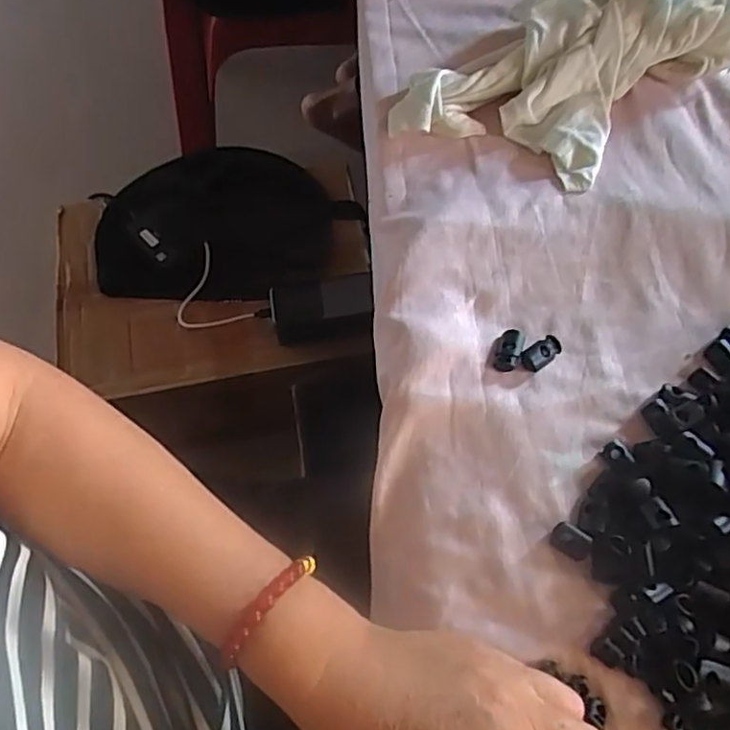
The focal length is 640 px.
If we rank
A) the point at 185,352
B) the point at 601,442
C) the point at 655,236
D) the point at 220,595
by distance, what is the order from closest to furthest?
the point at 220,595, the point at 601,442, the point at 655,236, the point at 185,352

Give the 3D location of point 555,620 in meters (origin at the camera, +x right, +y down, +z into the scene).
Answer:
(0.099, 0.133, 0.340)

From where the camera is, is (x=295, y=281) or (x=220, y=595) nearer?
(x=220, y=595)

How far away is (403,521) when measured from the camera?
0.374 metres

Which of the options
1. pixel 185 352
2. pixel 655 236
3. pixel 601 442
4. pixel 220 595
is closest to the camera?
pixel 220 595

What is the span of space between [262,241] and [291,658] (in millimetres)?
569

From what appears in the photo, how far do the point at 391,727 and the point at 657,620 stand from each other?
150 millimetres

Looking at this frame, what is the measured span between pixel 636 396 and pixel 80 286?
0.629 meters

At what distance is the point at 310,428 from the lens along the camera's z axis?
826mm

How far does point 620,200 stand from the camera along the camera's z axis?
444mm

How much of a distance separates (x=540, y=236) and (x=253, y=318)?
14.82 inches

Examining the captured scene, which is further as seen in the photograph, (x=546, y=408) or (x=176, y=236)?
(x=176, y=236)

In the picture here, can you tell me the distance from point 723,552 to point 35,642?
0.336m

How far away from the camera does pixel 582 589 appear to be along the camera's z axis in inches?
13.58

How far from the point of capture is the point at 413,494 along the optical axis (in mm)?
375

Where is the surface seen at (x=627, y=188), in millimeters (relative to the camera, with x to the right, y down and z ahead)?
(182, -123, 448)

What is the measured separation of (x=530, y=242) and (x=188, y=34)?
1.992 feet

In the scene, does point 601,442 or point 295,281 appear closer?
point 601,442

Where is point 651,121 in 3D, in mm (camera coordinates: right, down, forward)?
(212, -180, 477)

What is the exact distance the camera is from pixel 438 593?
35.3cm

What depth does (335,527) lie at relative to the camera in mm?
480

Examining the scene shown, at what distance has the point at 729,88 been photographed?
493 mm

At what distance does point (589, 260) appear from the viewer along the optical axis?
0.432m
